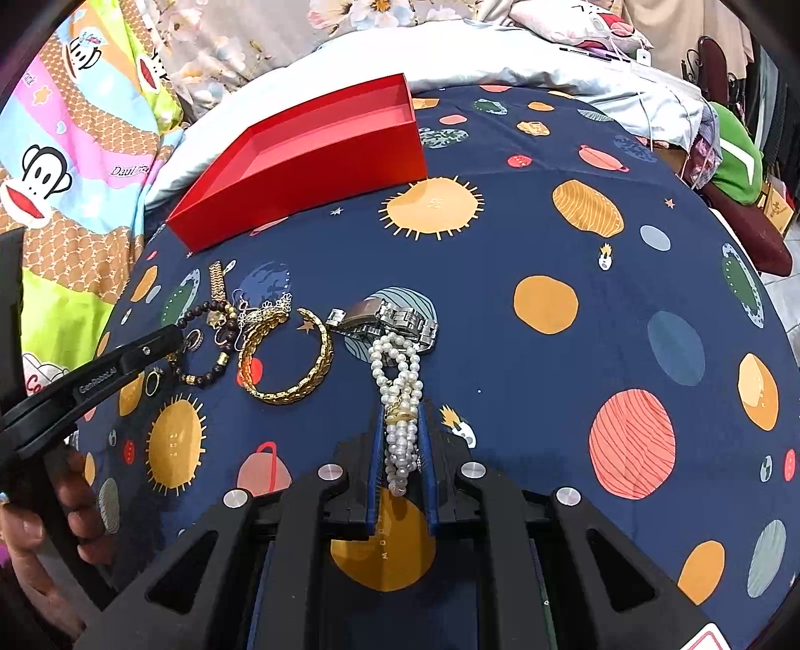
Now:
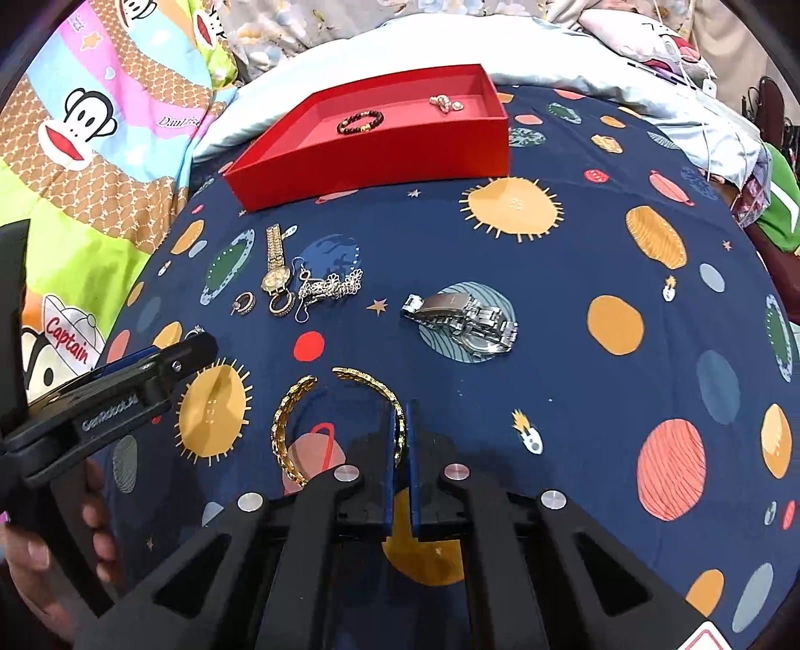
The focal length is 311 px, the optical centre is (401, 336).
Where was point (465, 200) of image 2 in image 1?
[384, 209]
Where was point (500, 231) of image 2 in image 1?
[419, 233]
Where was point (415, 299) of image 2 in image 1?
[337, 312]
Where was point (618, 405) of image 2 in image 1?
[557, 385]
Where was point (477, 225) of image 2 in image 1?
[396, 231]
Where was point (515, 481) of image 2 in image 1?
hidden
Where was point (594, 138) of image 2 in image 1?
[519, 125]
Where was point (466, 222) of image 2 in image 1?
[385, 230]
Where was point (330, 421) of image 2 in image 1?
[272, 439]
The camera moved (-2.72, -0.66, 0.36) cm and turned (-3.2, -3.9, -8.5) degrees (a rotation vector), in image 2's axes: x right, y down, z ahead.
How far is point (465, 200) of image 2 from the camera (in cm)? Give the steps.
In image 1: (384, 209)
Lens distortion: too large to triangulate
Depth by eye ≈ 19.6 cm
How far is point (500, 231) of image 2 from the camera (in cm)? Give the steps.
In image 1: (419, 233)
Lens distortion: too large to triangulate
Depth by eye ≈ 17.7 cm
